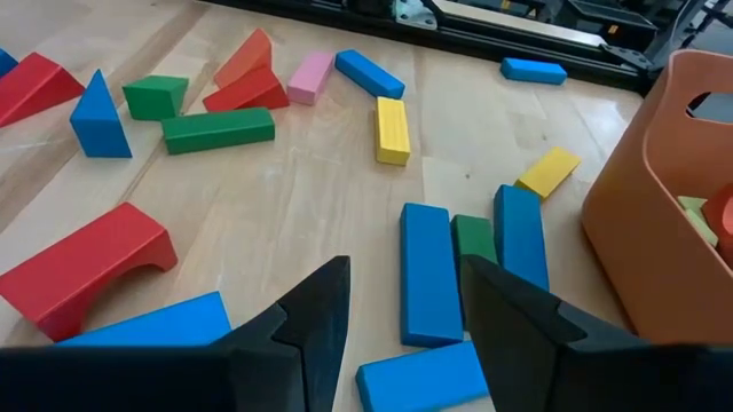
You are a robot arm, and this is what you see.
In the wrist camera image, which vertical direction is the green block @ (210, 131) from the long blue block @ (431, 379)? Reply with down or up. up
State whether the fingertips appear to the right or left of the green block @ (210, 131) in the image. right
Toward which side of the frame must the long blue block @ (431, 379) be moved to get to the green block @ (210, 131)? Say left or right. left
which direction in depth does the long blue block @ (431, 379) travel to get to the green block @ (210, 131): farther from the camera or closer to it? farther
